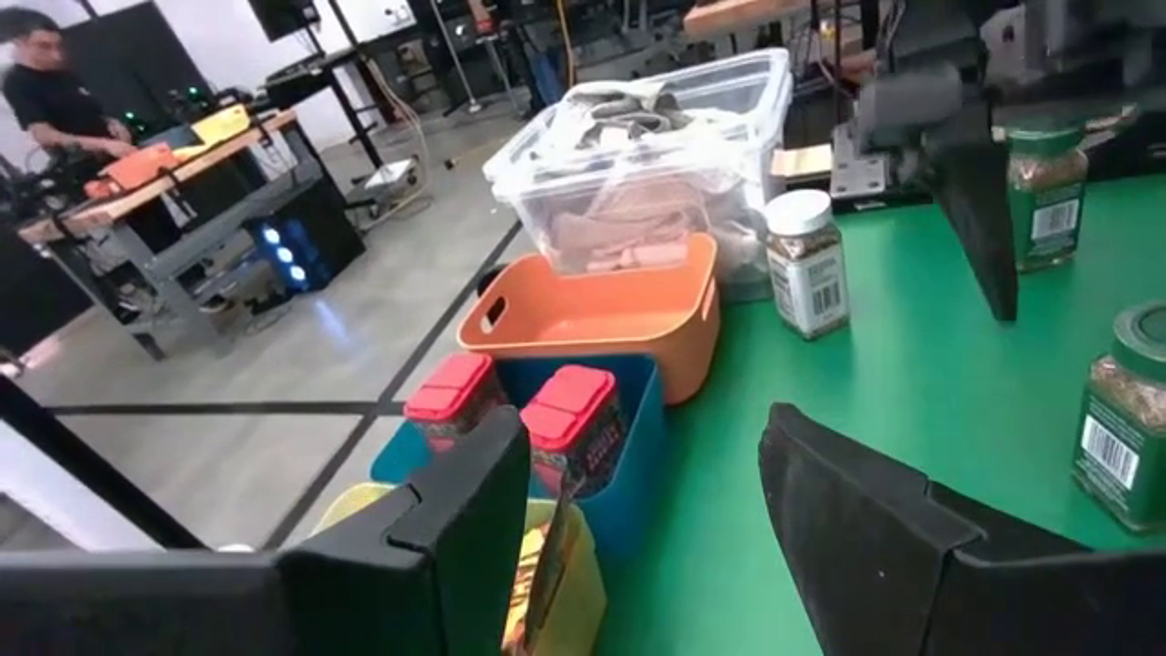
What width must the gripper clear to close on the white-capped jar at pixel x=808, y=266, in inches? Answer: 2.1 inches.
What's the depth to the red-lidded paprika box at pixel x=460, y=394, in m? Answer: 0.418 meters.
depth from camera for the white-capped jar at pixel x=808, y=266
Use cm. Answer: 42.8 centimeters.
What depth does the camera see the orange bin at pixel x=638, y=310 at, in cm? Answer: 55.2 centimeters.
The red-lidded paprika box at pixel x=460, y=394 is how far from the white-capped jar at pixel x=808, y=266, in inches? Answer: 10.5 inches.
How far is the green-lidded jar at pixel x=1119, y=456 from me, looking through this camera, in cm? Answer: 26.7 centimeters.
